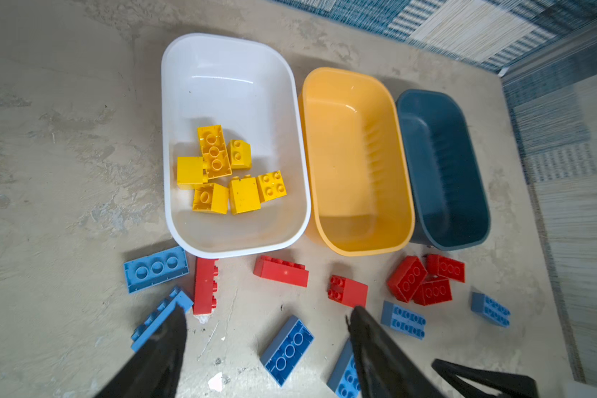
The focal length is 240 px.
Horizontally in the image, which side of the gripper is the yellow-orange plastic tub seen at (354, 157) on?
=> Right.
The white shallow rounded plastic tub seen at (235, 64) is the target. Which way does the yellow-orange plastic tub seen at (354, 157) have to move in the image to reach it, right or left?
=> Left.
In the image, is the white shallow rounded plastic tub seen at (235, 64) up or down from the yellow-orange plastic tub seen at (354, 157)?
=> Up.
